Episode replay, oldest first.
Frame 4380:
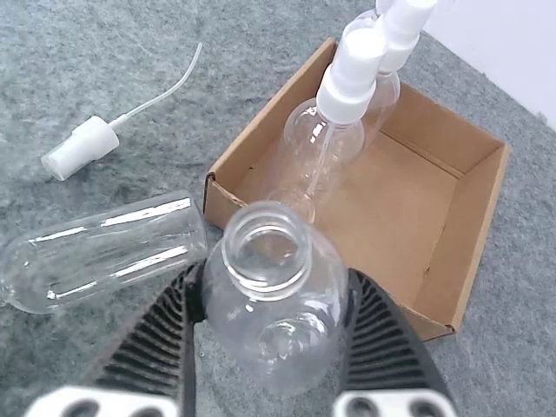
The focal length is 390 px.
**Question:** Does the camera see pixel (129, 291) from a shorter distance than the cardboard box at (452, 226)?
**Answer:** Yes.

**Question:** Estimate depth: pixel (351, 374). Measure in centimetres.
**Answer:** 8.9

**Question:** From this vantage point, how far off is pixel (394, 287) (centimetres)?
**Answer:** 27.5

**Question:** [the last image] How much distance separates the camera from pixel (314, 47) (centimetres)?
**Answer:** 37.6

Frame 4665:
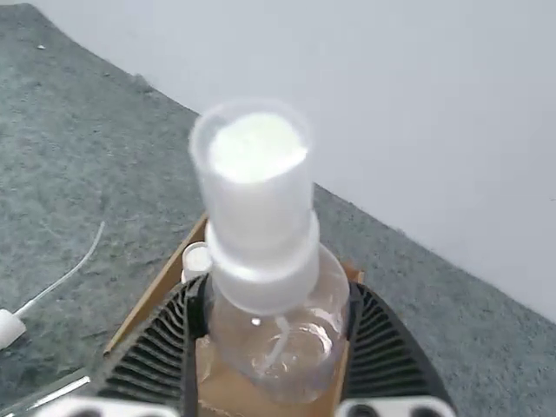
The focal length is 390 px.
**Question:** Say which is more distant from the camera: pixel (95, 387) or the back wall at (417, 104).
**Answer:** back wall at (417, 104)

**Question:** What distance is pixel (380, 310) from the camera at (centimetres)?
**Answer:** 10.8

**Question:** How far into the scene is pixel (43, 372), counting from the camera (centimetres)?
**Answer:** 27.5

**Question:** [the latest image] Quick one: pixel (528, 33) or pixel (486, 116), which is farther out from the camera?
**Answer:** pixel (486, 116)

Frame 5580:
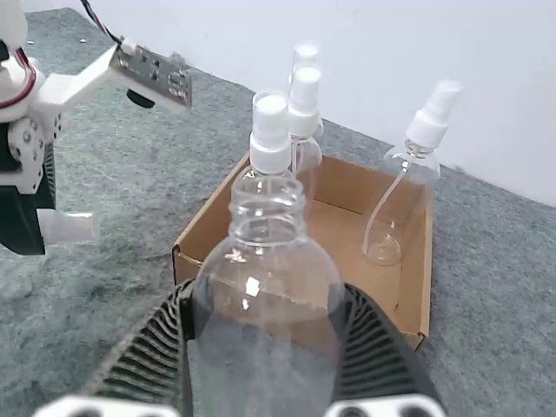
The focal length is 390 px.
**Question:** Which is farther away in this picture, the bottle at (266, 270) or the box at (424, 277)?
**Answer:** box

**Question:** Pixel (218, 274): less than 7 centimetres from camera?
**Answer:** No.

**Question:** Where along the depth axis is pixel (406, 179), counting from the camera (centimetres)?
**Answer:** 28.8

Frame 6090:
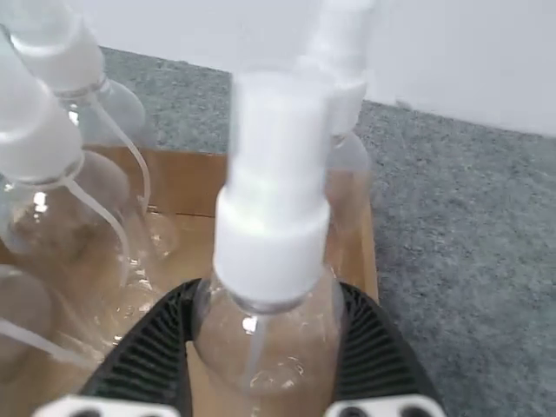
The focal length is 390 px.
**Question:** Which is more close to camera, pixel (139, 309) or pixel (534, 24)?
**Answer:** pixel (139, 309)

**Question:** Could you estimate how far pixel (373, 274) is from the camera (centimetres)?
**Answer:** 15.9

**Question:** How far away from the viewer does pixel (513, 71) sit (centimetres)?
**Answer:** 28.5

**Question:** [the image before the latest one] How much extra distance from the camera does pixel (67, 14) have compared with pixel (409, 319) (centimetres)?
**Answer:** 41.1

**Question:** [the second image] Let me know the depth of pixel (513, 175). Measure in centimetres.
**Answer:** 38.9

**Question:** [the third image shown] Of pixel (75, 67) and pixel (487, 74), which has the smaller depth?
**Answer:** pixel (487, 74)

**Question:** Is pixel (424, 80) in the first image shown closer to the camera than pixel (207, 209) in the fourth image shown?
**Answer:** No.

